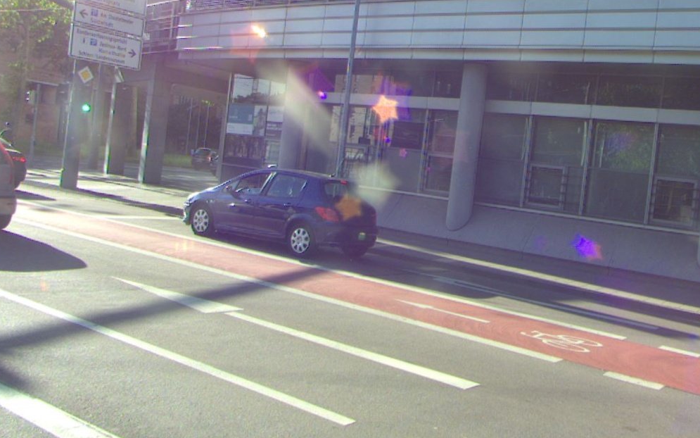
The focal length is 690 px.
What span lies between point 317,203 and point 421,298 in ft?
11.6

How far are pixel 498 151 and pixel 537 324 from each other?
889cm

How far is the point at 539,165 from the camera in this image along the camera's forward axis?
632 inches

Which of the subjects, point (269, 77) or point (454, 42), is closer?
point (454, 42)

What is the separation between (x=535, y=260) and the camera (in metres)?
15.2

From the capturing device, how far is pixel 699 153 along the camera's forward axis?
1400cm

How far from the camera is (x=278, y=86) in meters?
23.4

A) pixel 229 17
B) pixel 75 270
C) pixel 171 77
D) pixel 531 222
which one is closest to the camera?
pixel 75 270

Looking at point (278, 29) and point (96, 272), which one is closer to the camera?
point (96, 272)

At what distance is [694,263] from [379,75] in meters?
9.84

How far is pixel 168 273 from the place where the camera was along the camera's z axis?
9.56 meters

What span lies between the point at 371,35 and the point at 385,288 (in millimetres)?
9272

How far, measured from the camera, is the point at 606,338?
327 inches

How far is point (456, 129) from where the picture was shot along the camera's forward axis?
16.6 metres

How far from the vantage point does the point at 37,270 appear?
8.72 metres

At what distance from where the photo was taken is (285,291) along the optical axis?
9.16 m

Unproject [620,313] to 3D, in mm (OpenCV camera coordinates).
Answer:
(4311, 1457, 10632)

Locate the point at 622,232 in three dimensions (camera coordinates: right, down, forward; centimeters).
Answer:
(596, 29, 1452)

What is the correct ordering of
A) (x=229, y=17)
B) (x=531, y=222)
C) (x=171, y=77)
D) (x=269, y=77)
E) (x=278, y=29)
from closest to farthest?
(x=531, y=222) → (x=278, y=29) → (x=229, y=17) → (x=269, y=77) → (x=171, y=77)

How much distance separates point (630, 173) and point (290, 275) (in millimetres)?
8381

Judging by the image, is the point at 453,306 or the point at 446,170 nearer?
the point at 453,306

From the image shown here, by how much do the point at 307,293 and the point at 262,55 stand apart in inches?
510

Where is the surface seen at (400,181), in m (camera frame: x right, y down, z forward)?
(1.40, -0.98, 18.74)
